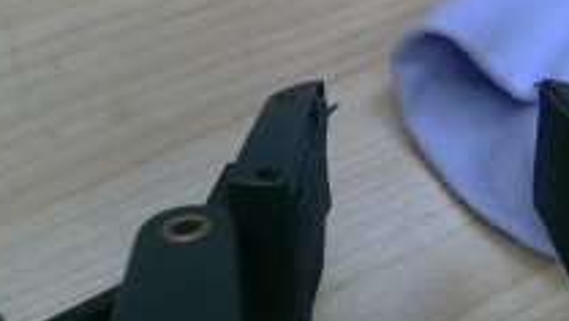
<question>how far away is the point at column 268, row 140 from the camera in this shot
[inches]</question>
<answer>3.3</answer>
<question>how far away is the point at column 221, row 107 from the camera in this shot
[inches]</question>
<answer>6.1</answer>
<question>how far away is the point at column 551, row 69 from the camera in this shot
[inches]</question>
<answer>5.3</answer>
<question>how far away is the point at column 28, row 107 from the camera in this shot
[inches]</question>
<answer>6.2</answer>
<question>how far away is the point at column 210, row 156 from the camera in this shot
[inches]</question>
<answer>5.9</answer>
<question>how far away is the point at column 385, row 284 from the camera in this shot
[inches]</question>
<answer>5.3</answer>
